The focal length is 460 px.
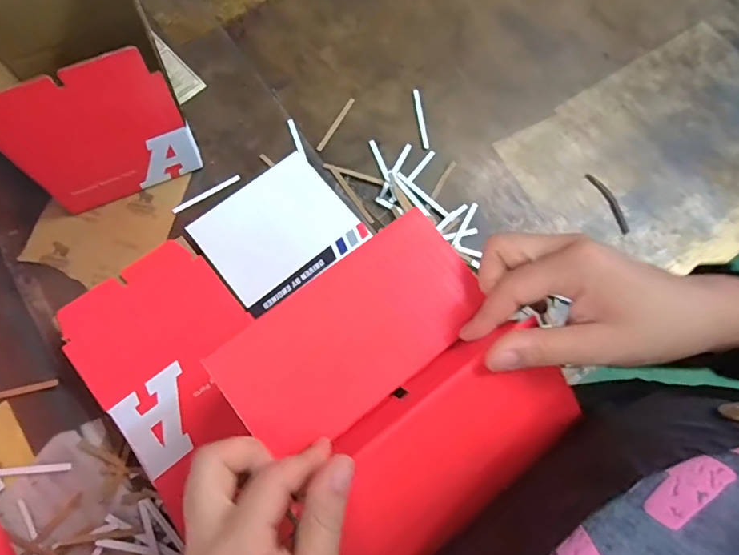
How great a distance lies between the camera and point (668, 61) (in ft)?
2.294

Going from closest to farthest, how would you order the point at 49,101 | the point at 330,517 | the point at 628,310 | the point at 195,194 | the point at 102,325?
the point at 330,517 < the point at 628,310 < the point at 49,101 < the point at 102,325 < the point at 195,194

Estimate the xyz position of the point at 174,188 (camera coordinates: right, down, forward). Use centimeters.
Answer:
(-25.1, -11.4, 57.1)

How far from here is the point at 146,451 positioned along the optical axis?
0.439 meters

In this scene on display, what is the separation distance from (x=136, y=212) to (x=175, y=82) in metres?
0.197

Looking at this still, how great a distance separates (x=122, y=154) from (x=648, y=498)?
54.2 centimetres

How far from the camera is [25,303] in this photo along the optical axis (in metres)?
0.508

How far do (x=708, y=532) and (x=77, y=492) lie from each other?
1.710 ft

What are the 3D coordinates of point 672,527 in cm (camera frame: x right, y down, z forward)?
(10.5, 8.7, 17.3)

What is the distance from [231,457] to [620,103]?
2.227 feet

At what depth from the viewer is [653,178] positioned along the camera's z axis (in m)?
0.637

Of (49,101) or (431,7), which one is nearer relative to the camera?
(49,101)

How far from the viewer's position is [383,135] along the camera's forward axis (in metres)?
0.631

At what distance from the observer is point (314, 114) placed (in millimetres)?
628

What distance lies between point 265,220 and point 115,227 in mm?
195

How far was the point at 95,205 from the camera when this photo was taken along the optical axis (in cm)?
53.9

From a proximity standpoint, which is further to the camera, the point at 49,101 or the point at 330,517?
the point at 49,101

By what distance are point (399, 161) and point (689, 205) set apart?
36.8 centimetres

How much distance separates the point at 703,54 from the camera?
0.704 meters

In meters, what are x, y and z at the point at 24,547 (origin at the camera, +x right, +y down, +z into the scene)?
(-0.347, 0.271, 0.431)

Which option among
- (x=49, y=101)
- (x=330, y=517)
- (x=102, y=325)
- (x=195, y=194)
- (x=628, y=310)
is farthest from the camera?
(x=195, y=194)

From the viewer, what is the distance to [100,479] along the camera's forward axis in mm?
456

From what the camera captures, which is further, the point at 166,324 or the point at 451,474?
the point at 166,324
